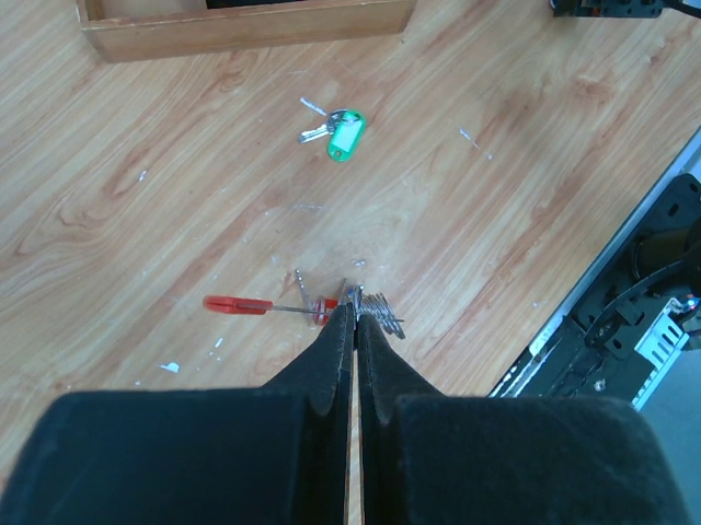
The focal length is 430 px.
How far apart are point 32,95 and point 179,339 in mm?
230

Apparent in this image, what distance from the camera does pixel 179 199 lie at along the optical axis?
356mm

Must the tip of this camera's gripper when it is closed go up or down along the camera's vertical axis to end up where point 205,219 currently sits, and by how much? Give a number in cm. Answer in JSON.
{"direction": "up", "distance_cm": 5.8}

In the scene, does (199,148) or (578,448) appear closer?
(578,448)

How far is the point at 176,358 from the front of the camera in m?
0.349

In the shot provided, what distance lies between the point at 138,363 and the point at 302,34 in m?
0.310

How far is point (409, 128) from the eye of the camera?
1.293 feet

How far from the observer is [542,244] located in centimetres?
41.0

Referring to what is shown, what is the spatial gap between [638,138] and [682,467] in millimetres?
334

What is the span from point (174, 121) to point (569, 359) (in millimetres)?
419

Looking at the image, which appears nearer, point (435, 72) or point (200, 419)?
point (200, 419)

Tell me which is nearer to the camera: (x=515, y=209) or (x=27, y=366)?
(x=27, y=366)

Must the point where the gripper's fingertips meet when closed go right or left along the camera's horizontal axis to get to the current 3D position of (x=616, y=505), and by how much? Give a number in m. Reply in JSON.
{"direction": "right", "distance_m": 0.019}

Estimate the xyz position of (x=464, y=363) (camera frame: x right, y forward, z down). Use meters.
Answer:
(0.098, 0.390, 0.089)

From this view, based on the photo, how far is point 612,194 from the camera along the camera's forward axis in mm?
426

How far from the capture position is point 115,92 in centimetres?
35.3

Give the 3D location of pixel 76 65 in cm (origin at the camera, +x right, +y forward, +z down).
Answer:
(-23.2, 34.9, -16.6)

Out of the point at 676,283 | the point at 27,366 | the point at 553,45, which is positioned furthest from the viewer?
the point at 553,45

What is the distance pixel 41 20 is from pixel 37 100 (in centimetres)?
6.7

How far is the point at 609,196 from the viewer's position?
0.425 metres

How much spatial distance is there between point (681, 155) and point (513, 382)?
0.988ft

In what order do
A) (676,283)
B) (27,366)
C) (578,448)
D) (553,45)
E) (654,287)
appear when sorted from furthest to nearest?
(553,45) > (654,287) > (676,283) > (27,366) > (578,448)

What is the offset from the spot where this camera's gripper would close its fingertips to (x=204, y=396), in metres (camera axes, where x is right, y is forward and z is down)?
(-0.012, -0.115, -0.008)

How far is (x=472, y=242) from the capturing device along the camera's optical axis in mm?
398

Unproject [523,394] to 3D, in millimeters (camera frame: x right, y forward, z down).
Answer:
(155, 399, 120)

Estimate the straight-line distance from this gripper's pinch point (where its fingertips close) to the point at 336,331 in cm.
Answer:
3.2

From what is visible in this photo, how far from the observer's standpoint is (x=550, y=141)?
41.8 cm
